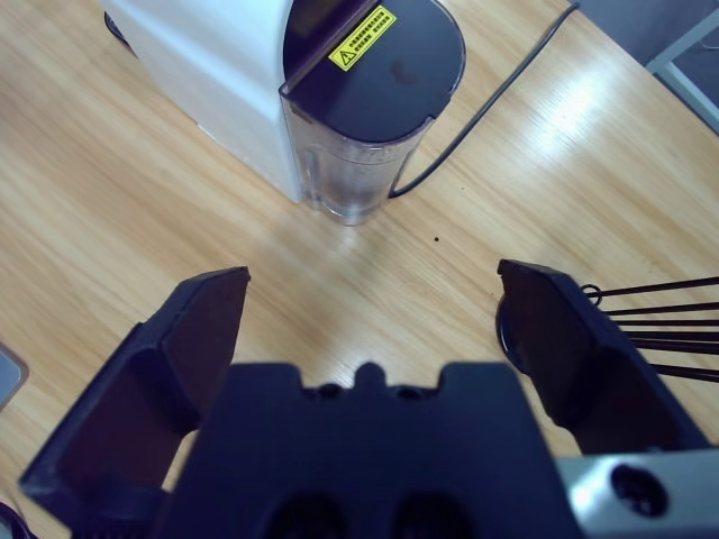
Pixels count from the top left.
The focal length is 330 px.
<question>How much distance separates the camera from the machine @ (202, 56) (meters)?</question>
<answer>0.192 m</answer>
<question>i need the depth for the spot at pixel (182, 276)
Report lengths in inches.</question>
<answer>12.4 in</answer>
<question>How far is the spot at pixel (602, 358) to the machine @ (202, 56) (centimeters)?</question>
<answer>24.1 cm</answer>
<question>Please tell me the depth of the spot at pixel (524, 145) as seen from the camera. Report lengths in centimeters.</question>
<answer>37.7 cm</answer>
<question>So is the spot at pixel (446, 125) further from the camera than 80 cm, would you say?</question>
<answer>no</answer>
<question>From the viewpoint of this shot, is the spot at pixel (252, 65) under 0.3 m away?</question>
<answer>yes</answer>
